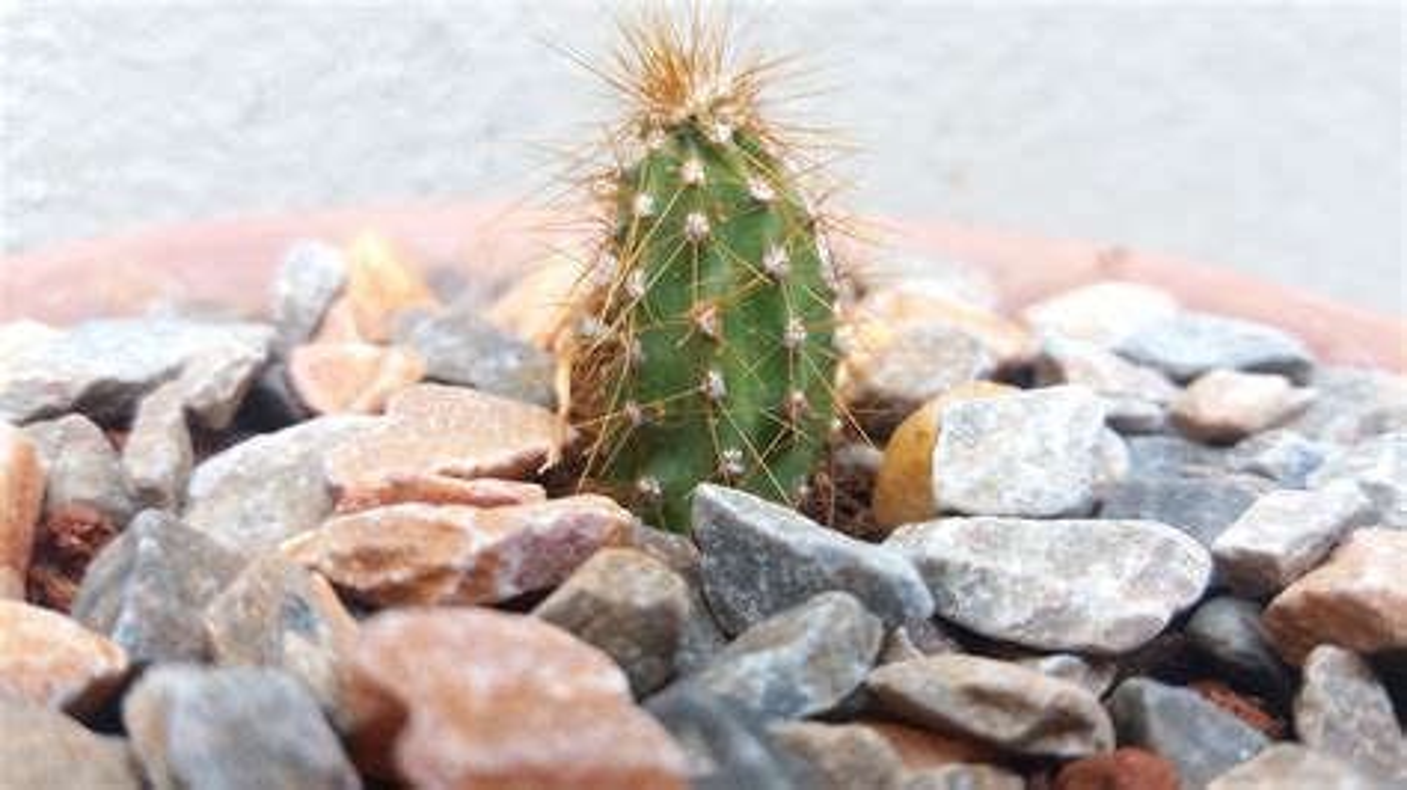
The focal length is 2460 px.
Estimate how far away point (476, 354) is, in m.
0.26
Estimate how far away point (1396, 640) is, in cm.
19.9
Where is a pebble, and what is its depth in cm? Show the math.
Pixel: (458, 550)
Edges: (289, 556), (627, 536)
Size in the image = √((627 − 289)² + (556 − 536)²) = 339 px
Actual size ≈ 2.7 cm
Depth = focal length × actual size / size in the image = 2460 × 2.7 / 339 = 19.6 cm
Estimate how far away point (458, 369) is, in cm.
25.8
